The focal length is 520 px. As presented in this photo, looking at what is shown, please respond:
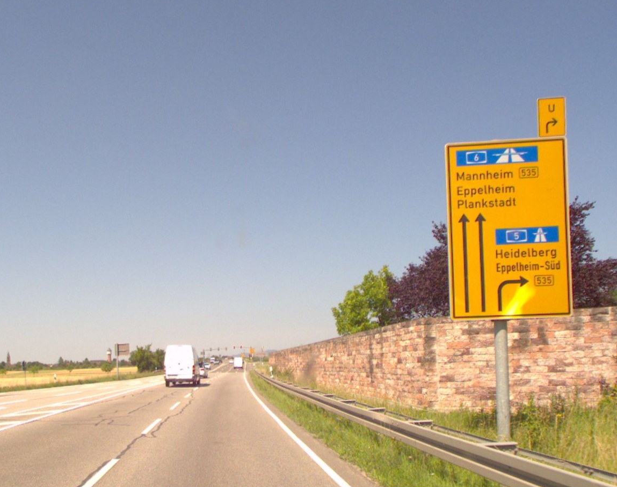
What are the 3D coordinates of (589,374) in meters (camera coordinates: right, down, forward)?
(6.12, 2.97, 12.68)

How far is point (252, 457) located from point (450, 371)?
668cm

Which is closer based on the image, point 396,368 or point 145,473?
point 145,473

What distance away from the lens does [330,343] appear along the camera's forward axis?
2274cm

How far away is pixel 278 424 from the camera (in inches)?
483

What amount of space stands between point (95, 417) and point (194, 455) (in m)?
7.04

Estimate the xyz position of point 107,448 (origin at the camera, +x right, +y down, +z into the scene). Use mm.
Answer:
(-3557, 3539, 8379)

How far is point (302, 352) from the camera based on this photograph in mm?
29231

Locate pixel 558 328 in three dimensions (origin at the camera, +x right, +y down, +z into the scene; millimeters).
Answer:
(5498, 1992, 12927)

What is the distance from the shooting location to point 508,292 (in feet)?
30.6

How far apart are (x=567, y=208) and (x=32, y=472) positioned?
9317 mm

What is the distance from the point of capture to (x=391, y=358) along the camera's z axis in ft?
50.4

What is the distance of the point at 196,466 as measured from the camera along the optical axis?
7.00 m

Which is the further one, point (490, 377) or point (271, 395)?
point (271, 395)

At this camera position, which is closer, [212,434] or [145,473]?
[145,473]

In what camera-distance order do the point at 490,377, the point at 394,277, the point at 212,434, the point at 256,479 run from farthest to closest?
1. the point at 394,277
2. the point at 490,377
3. the point at 212,434
4. the point at 256,479

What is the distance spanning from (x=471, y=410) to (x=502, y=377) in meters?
1.42

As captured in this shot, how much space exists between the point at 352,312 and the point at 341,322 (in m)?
1.67

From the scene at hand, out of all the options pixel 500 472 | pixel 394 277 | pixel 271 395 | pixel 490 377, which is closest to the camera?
pixel 500 472

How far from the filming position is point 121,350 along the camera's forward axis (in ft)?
239

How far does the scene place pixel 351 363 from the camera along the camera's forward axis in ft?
63.6

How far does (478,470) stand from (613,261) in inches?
645

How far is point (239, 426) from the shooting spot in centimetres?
1167
